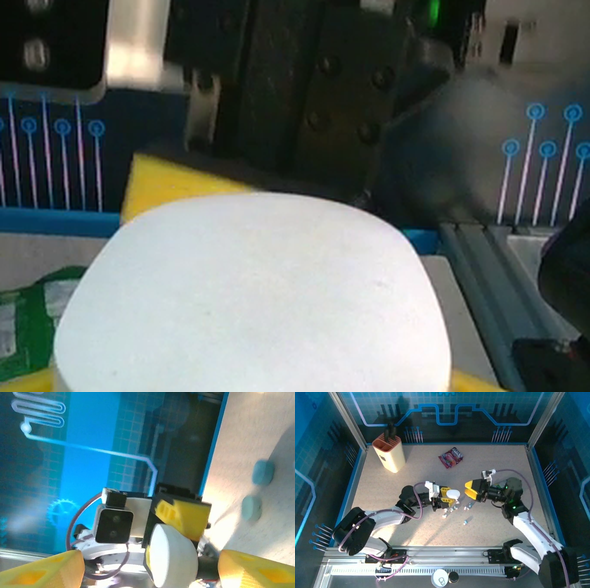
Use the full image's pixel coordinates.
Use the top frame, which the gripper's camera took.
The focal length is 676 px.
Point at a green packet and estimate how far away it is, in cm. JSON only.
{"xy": [0, 325], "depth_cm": 47.5}
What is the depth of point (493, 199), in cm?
69.5
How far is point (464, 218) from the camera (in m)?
0.705
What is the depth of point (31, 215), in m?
0.737
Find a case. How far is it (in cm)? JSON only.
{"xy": [253, 377], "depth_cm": 5.8}
